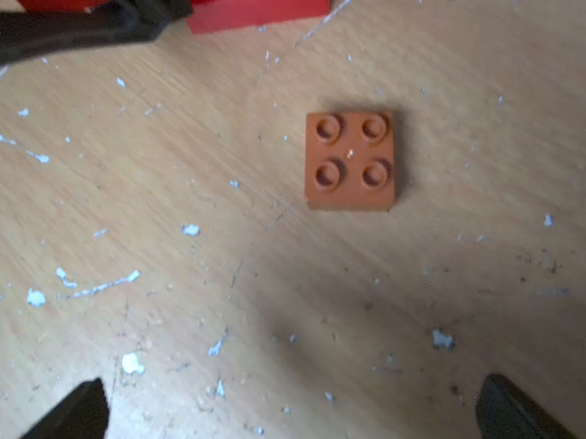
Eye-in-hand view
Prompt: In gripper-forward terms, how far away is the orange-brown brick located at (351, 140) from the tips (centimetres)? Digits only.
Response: 7

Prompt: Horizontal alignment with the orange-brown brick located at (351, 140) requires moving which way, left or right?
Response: right

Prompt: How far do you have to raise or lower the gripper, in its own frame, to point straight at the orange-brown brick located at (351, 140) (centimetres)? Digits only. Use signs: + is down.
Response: -4

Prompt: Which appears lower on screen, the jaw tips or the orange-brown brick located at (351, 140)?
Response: the jaw tips

